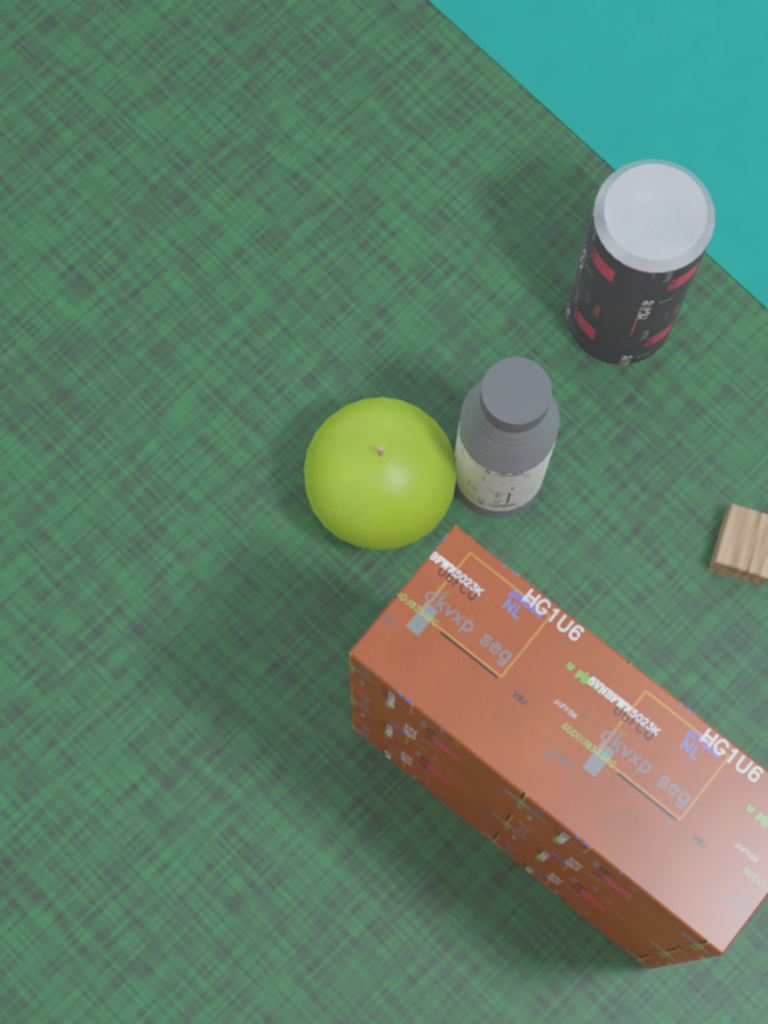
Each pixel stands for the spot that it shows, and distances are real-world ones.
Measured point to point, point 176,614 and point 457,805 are 166 mm apart.
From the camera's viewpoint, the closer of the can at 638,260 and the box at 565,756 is the box.
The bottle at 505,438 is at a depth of 859 mm.
